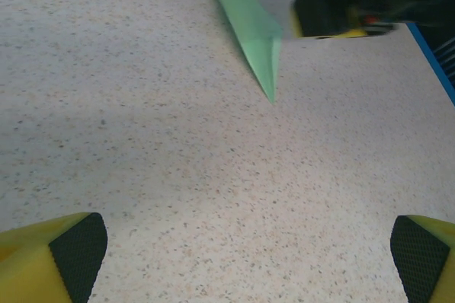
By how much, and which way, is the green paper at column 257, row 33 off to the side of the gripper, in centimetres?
right 1.2

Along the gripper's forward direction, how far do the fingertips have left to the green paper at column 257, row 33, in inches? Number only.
14.3

